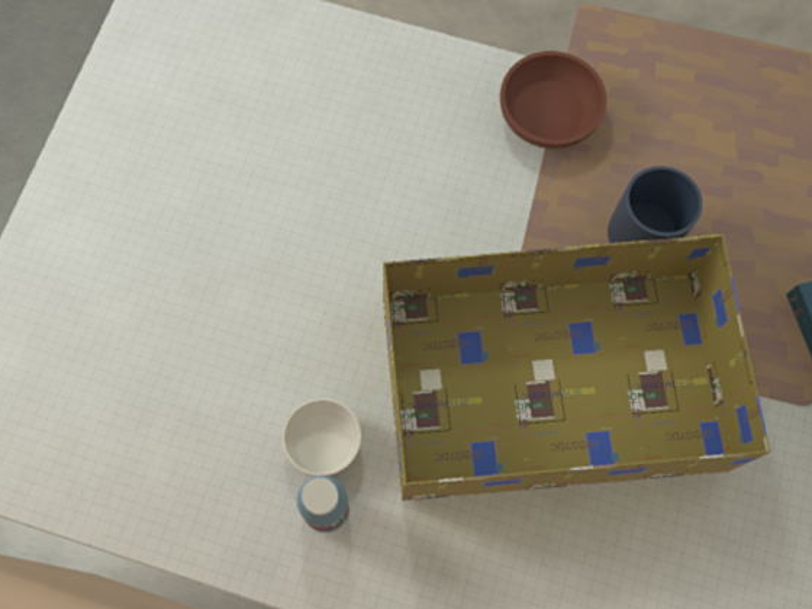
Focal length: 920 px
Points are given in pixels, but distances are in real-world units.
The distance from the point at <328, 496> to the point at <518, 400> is 0.224 meters.
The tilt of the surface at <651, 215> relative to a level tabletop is 1°.
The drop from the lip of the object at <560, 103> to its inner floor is 0.027 meters.
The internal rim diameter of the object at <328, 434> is 0.069 meters.
